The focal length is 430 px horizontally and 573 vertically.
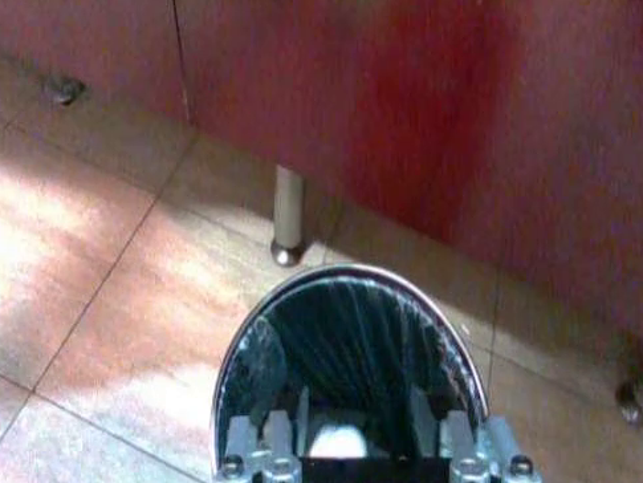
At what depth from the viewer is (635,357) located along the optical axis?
71.6 centimetres

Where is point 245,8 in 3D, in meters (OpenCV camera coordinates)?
(-0.081, -0.187, 0.476)

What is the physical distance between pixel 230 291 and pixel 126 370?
174 millimetres

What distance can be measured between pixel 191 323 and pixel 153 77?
272 millimetres

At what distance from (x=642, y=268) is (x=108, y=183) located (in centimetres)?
81.2

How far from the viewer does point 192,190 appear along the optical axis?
799 mm

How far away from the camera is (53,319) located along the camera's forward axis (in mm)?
656

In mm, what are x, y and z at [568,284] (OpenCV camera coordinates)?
(303, 40, 514)

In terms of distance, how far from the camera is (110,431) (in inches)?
23.04

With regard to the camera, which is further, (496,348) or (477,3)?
(496,348)

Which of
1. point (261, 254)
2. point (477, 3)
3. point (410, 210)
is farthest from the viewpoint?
point (261, 254)

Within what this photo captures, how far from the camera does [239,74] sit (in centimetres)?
52.9

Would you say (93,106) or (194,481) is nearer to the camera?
(194,481)

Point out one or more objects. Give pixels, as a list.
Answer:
- white tube [336, 443]

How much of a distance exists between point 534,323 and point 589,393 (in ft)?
0.386

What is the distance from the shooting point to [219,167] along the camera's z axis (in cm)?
83.2

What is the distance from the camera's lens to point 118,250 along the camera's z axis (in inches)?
28.53

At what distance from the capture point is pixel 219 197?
2.619ft
